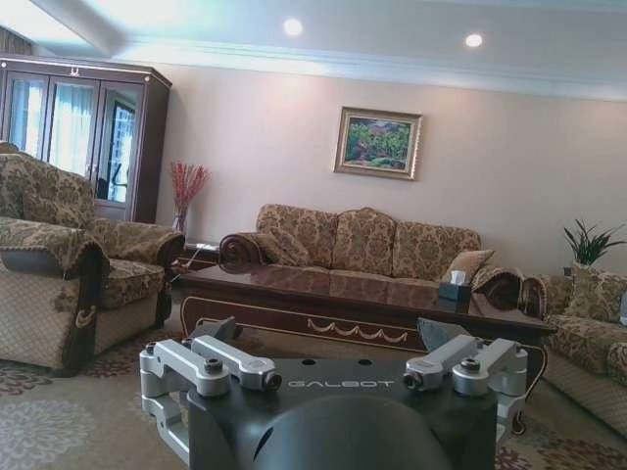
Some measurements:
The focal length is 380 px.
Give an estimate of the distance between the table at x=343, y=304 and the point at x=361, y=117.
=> About 8 feet.
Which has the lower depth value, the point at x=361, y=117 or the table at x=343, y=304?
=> The table at x=343, y=304.
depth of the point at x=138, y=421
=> About 5 feet.
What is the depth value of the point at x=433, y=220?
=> About 12 feet.
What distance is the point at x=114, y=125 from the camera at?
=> About 12 feet.
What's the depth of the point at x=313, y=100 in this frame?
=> About 13 feet.
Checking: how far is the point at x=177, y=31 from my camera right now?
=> About 12 feet.
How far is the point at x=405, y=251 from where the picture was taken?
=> About 11 feet.
